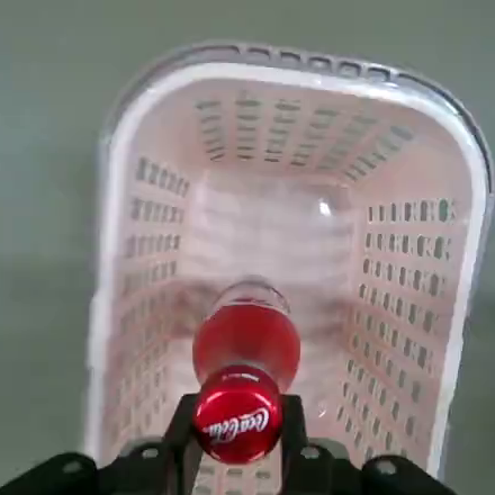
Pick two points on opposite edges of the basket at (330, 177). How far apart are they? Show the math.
Physical size: about 19.7 cm
Opposite edges: (98, 248), (476, 271)
Size in the image = sqrt((476 - 98)^2 + (271 - 248)^2) = 379 px
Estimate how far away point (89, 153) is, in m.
0.38
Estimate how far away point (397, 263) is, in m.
0.31
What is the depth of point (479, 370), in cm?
41.8
